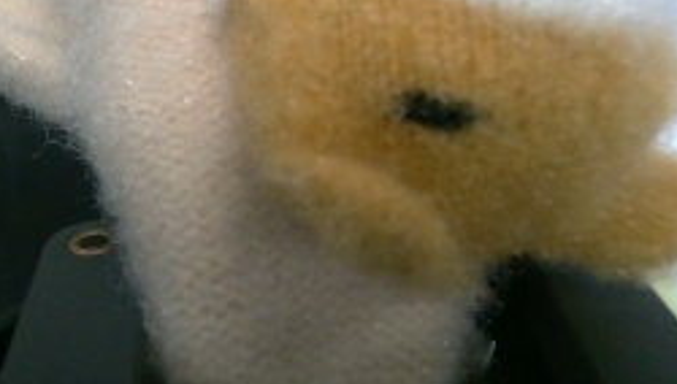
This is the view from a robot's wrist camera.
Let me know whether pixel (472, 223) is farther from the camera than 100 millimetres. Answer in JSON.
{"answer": false}
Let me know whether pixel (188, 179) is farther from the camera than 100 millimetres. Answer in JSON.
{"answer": false}
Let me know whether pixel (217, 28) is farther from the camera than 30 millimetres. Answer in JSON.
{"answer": true}
